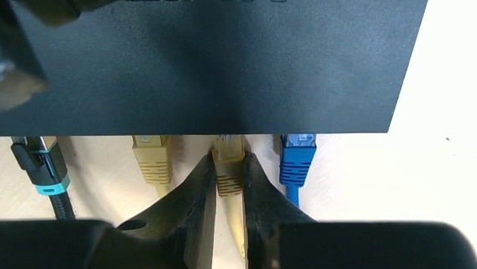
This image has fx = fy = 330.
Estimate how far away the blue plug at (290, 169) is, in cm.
14.1
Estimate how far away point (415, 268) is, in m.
0.031
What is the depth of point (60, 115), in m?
0.103
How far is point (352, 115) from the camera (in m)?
0.108
